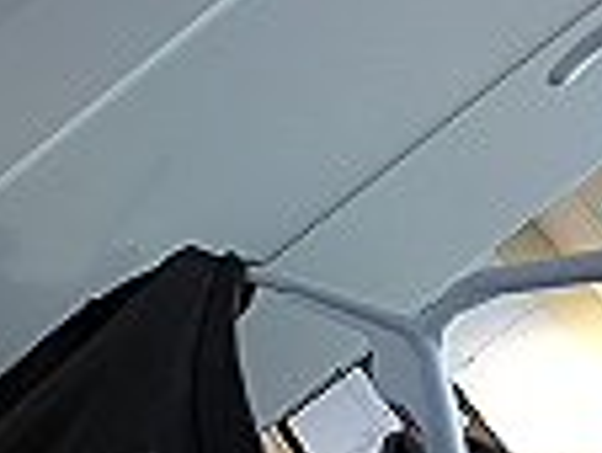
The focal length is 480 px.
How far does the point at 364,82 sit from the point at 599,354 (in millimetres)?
3829

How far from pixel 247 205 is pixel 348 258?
8.9 centimetres

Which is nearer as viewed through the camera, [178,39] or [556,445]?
[178,39]

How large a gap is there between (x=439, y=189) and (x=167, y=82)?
0.755 feet

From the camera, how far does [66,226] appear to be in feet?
1.29

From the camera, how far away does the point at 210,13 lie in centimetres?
39.2

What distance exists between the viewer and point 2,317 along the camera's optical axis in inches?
15.37

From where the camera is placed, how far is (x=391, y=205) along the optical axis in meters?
0.36

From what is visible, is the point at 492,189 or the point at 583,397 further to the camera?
the point at 583,397

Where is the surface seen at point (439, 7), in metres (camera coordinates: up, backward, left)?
(0.170, -0.372, -0.108)

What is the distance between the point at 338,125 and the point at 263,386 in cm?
20.9

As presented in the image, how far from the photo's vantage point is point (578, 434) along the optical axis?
129.67 inches

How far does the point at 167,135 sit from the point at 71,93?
3.24 inches

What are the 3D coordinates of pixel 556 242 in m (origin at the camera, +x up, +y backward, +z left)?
(-0.120, -3.491, -1.943)

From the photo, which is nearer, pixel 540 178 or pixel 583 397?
pixel 540 178

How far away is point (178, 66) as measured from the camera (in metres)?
0.39

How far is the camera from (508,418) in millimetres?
3375

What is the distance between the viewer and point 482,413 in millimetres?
3409

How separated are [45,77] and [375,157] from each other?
26.4 cm

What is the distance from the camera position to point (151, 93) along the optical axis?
39.4 cm

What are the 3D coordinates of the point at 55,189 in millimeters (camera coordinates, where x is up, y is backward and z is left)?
(29, -398, 195)
